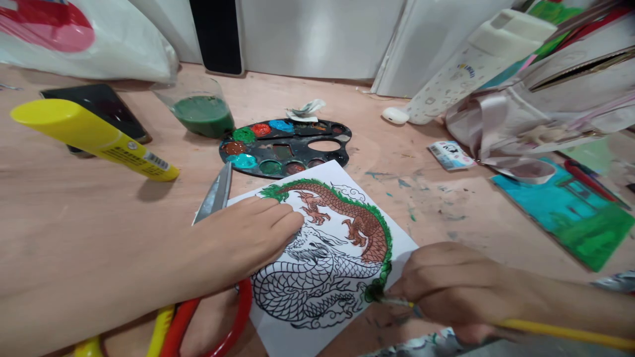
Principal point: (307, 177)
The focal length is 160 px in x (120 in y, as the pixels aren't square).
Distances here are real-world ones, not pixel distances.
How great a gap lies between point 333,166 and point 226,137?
169 mm

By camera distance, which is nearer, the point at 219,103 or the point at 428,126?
the point at 219,103

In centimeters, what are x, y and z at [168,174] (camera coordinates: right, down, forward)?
(-16.3, -0.5, 18.4)

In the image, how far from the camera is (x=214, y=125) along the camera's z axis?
0.711 feet

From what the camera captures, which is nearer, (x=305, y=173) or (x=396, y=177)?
(x=305, y=173)

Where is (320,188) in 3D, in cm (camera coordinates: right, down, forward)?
(1.8, 2.0, 21.7)

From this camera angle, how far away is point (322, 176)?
8.79 inches

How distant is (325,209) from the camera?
204mm

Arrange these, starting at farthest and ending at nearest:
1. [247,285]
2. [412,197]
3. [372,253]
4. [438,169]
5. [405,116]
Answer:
[405,116]
[438,169]
[412,197]
[372,253]
[247,285]

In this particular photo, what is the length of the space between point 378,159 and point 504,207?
0.791 ft

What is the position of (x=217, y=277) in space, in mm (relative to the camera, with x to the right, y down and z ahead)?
(-66, 97, 115)

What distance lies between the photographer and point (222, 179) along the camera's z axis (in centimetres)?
19.1

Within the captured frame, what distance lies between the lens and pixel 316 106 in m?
0.27

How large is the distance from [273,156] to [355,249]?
0.19 metres

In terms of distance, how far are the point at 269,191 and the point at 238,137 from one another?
0.399ft

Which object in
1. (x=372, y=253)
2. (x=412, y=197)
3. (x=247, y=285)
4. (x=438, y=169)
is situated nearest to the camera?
(x=247, y=285)

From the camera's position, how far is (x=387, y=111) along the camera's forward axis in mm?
327

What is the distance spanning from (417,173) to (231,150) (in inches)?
11.98

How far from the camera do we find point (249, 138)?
0.780 feet

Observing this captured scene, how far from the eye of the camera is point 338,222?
198mm

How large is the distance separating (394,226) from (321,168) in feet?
0.47

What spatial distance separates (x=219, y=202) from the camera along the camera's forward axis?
17.8 cm

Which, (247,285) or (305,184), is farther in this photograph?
(305,184)
